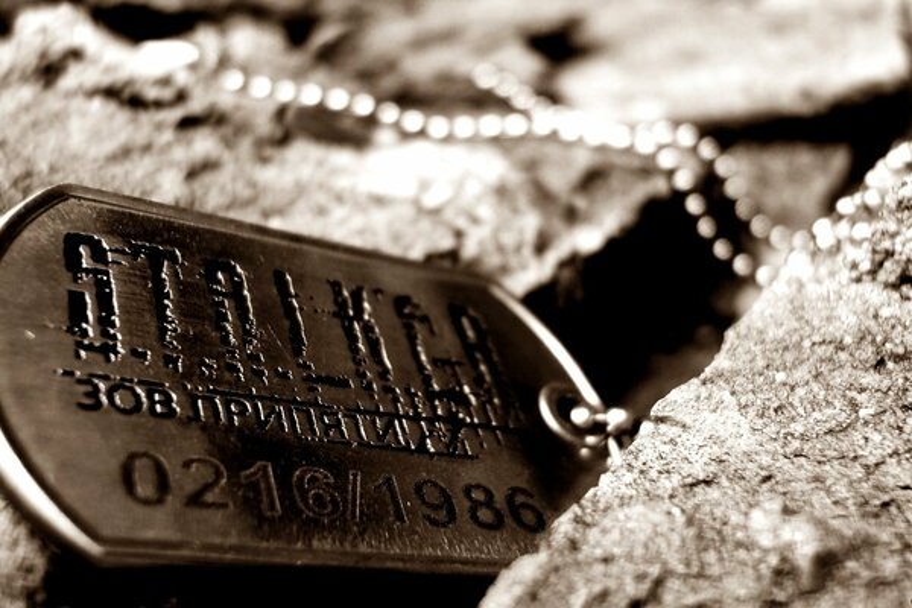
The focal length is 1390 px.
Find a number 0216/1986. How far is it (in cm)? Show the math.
Pixel: (329, 494)
Opposite edges: (122, 473), (541, 513)
Apparent span = √((541 - 122)² + (513 - 473)²) = 421 px
Physical span ≈ 3.1 cm
Depth = focal length · physical span / apparent span = 1390 · 3.1 / 421 = 10.2 cm
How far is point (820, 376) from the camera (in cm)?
10.7
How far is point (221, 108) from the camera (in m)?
0.144
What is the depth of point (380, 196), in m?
0.142
